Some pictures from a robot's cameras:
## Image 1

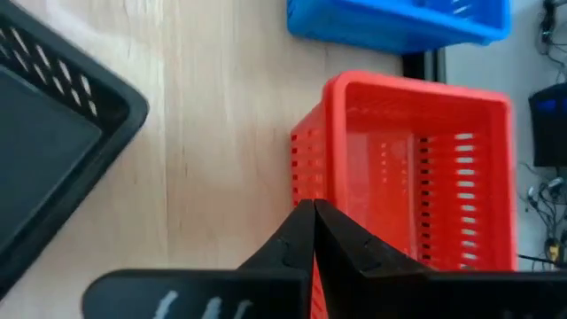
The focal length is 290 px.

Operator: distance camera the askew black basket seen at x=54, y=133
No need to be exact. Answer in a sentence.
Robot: The camera's distance to the askew black basket seen at x=54, y=133 comes out to 122 mm.
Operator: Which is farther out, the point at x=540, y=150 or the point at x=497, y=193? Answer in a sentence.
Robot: Comparing the point at x=497, y=193 and the point at x=540, y=150, the more distant object is the point at x=540, y=150.
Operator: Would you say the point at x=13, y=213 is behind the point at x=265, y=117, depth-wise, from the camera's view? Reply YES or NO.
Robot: NO
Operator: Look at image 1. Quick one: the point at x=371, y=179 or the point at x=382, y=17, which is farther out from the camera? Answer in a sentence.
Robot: Measured from the camera, the farther of the point at x=382, y=17 and the point at x=371, y=179 is the point at x=371, y=179.
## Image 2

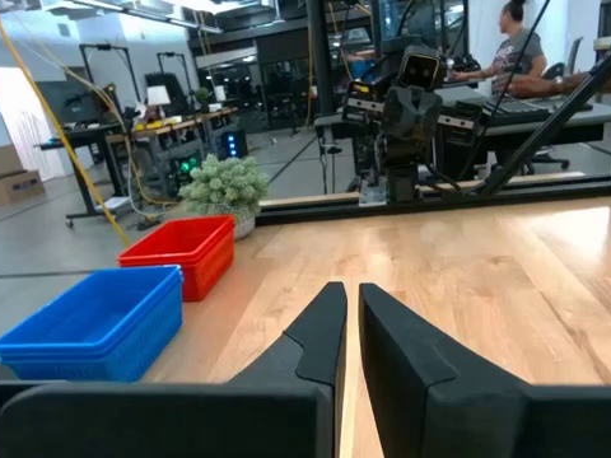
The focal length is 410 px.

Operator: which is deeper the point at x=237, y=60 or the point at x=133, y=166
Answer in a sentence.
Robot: Comparing the point at x=133, y=166 and the point at x=237, y=60, the more distant object is the point at x=237, y=60.
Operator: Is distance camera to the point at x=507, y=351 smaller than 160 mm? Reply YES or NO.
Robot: NO
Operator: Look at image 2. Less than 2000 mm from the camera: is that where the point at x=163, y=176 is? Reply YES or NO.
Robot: NO
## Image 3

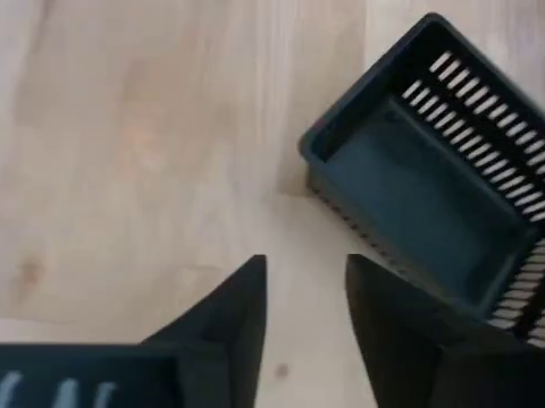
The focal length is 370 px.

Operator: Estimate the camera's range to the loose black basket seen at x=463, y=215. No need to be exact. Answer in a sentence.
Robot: The loose black basket seen at x=463, y=215 appears at a camera distance of 224 mm.
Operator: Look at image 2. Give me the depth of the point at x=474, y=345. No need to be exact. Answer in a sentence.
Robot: Looking through the camera, the point at x=474, y=345 is about 372 mm away.
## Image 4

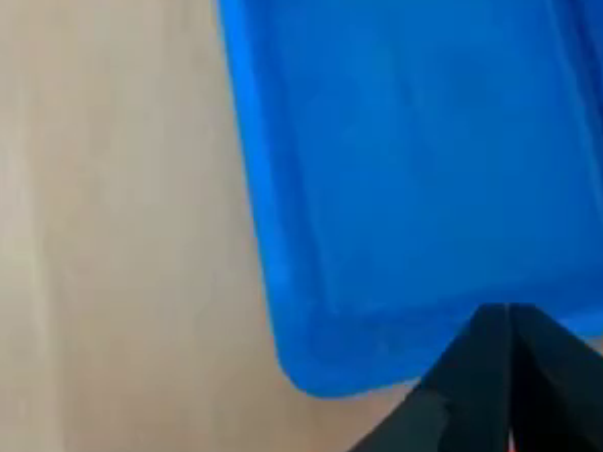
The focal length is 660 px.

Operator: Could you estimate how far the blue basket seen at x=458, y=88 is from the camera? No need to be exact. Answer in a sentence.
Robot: The scene depth at the blue basket seen at x=458, y=88 is 194 mm.
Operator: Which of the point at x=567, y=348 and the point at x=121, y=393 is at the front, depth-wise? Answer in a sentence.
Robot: Of the point at x=567, y=348 and the point at x=121, y=393, the lower depth value goes to the point at x=567, y=348.
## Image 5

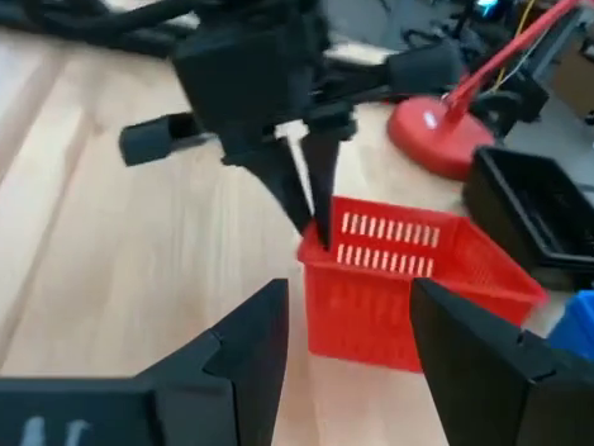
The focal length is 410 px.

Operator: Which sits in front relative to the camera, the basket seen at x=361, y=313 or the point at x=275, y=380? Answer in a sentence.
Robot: Weighing the basket seen at x=361, y=313 against the point at x=275, y=380 for camera distance, the nearer is the point at x=275, y=380.
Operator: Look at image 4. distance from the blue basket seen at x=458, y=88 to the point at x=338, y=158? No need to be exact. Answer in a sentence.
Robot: The 3D distance between the blue basket seen at x=458, y=88 and the point at x=338, y=158 comes to 42 mm.
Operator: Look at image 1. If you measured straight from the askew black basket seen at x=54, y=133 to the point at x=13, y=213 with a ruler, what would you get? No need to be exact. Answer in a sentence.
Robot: The Euclidean distance from the askew black basket seen at x=54, y=133 to the point at x=13, y=213 measures 35 mm.
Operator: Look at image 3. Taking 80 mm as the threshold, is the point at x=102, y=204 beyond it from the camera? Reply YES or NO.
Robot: YES
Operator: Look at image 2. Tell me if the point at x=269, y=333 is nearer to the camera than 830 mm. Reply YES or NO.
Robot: YES
